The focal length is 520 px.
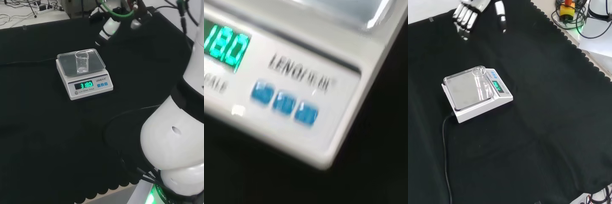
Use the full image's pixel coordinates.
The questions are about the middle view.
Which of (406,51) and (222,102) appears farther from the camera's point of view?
(406,51)

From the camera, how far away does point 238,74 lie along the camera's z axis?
342 mm

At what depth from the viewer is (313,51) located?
33.2cm

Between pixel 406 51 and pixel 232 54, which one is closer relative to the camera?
pixel 232 54

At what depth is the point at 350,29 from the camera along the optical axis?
330 millimetres

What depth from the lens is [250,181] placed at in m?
0.350

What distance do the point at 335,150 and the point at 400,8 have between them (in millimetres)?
105

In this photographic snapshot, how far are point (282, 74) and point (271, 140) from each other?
0.144 ft

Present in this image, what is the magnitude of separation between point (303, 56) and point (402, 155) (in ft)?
0.330

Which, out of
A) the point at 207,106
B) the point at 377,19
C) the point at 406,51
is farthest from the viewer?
the point at 406,51

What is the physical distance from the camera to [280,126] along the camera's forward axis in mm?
338

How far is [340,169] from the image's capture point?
0.357 metres

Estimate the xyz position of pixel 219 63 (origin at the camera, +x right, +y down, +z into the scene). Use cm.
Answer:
(-5.7, -2.5, 34.4)

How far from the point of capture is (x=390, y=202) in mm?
350

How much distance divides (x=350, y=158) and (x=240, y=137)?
77mm

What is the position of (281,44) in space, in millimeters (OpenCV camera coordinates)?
(-16, -38, 335)

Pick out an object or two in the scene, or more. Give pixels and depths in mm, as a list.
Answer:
- electronic balance [275,10]: 335 mm

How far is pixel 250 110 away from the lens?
342 millimetres
